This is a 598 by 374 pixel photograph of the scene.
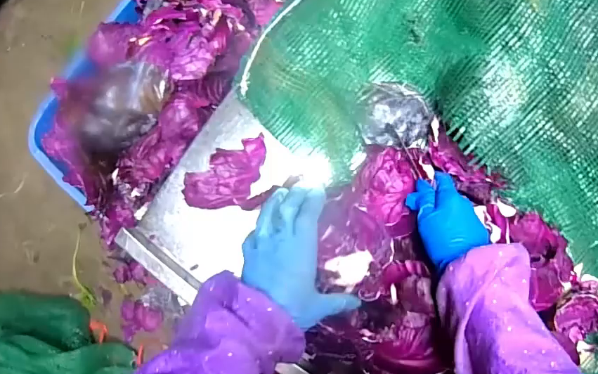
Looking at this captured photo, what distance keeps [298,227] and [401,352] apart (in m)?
0.22

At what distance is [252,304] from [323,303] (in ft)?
0.24

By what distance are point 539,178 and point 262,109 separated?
1.098ft

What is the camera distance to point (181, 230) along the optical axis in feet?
1.77

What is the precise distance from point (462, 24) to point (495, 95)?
3.65 inches

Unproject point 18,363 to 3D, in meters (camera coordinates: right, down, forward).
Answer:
(-0.837, 0.498, 0.995)

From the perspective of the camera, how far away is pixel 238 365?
1.083 ft

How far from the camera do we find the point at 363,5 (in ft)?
1.50

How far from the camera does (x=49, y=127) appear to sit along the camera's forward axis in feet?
2.53

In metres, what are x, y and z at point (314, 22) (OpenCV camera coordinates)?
(0.015, -0.188, 0.470)

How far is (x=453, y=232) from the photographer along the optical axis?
412mm

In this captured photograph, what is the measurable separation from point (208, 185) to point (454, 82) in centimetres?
31.6

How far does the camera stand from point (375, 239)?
1.395ft

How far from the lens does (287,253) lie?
38.4 centimetres

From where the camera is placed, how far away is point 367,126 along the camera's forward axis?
514 mm

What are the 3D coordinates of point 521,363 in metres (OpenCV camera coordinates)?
(0.181, 0.146, 0.302)

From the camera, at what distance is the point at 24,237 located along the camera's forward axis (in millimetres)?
1302
